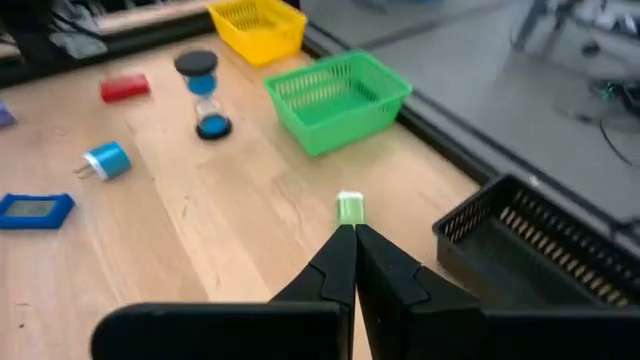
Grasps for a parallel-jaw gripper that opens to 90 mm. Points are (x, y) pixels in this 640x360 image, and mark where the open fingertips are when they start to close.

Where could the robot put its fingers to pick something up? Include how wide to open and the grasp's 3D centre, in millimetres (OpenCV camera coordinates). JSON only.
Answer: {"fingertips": [[91, 182], [131, 151]], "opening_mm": 55, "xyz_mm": [-238, -18, 367]}

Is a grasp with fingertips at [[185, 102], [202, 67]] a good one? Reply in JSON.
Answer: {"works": true}

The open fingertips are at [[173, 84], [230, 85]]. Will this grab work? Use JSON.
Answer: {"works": true}

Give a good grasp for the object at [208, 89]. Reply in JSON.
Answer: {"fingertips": [[172, 84], [232, 80]]}

